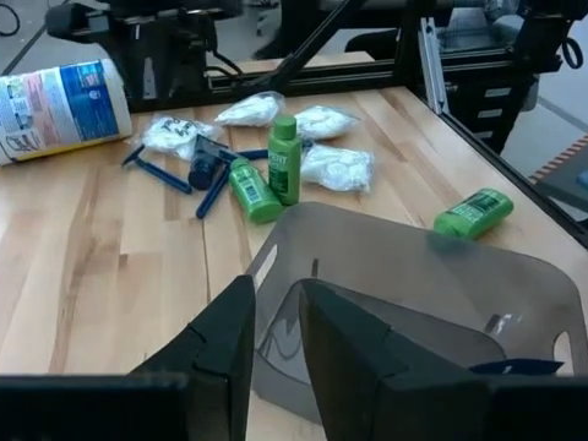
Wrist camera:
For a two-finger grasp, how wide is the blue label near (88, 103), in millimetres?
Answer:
50 mm
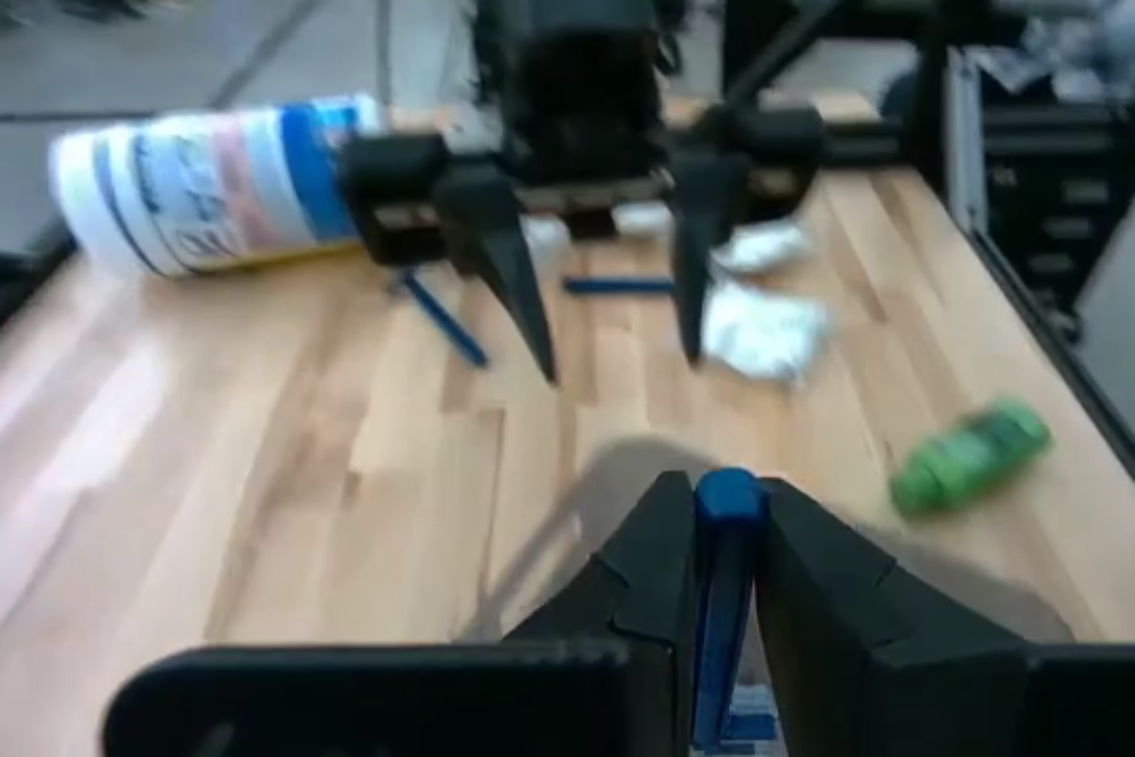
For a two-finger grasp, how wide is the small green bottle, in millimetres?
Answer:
36 mm
